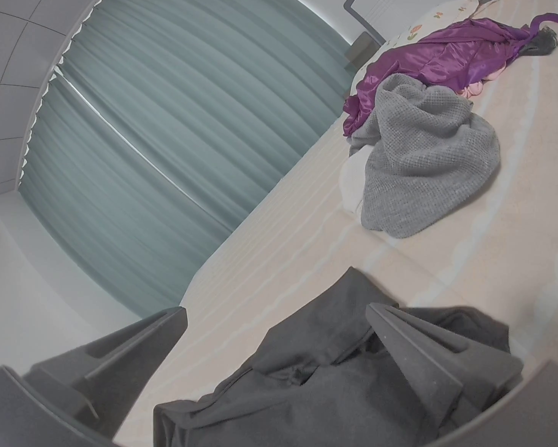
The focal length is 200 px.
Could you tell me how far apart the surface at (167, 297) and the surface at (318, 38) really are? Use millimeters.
Approx. 2653mm.
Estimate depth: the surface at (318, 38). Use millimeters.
Approx. 1079mm.
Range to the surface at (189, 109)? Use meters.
Approx. 1.201m.
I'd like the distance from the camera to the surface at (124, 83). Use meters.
Approx. 1.062m.
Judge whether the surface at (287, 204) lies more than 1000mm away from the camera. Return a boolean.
False
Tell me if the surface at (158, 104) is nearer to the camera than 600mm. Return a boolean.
False
